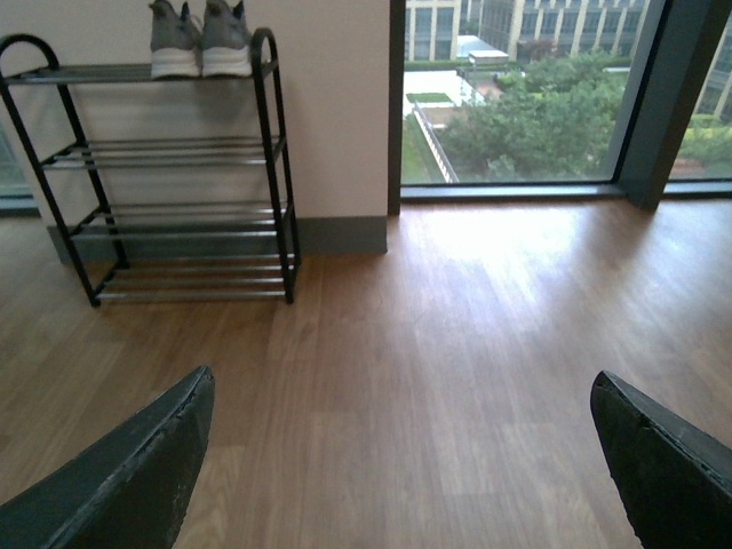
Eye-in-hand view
1. Need depth of the dark pillar at pixel (670, 92) from the camera. Measure in millimetres.
1289
2. Need depth of the spot at (238, 309) from the camera. Measure in millimetres.
1014
3. Need depth of the spot at (269, 532) from the camera. Measure in millimetres.
599
4. Need depth of the spot at (343, 343) from the camera. Measure in millimetres.
912
5. Need depth of the spot at (86, 113) from the camera. Measure in millimetres.
1005
